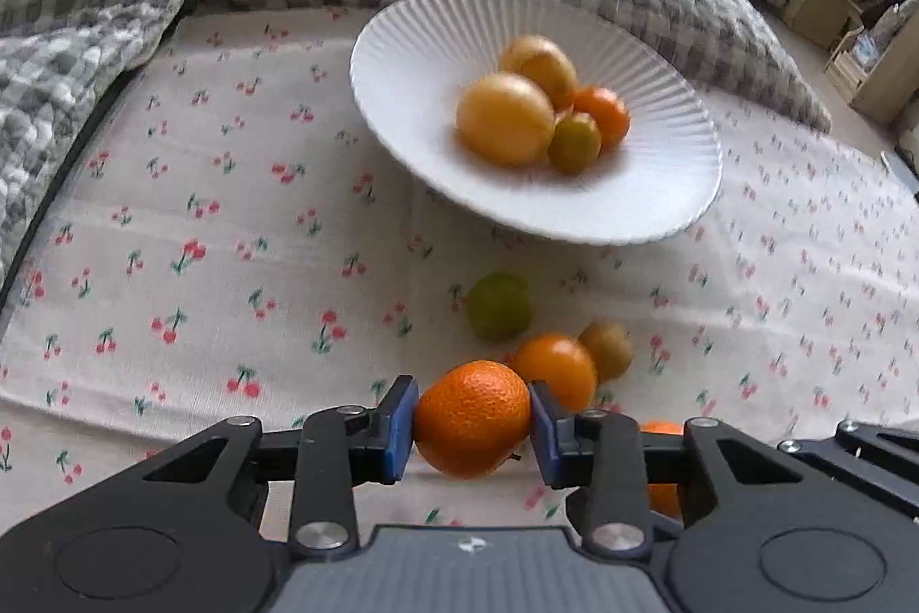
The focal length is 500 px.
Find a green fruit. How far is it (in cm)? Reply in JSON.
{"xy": [500, 306], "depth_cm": 20.1}
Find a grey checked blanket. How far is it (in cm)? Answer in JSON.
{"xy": [83, 3], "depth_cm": 22.5}
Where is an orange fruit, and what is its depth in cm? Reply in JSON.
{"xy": [557, 370], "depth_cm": 18.3}
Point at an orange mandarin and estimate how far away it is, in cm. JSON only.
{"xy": [474, 417], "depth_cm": 12.3}
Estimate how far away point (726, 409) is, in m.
0.22
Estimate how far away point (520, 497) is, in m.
0.18
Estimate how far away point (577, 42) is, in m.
0.31
